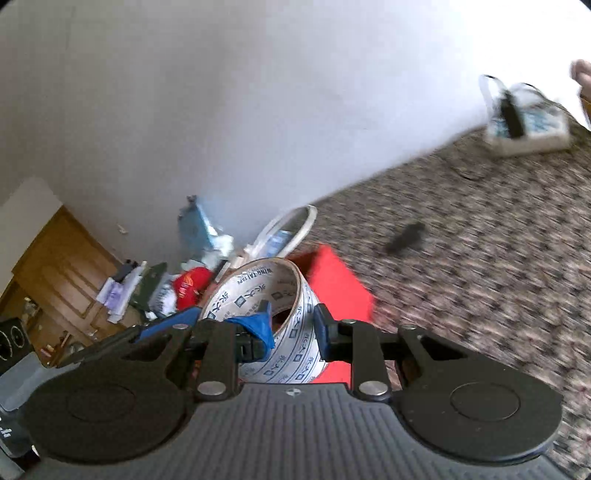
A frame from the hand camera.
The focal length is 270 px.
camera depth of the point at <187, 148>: 85.9 centimeters
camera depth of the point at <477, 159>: 41.7 centimeters
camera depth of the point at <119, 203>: 135.7 centimeters
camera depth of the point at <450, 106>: 46.8 centimeters
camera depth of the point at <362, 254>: 48.7 centimeters
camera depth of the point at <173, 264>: 151.3 centimeters
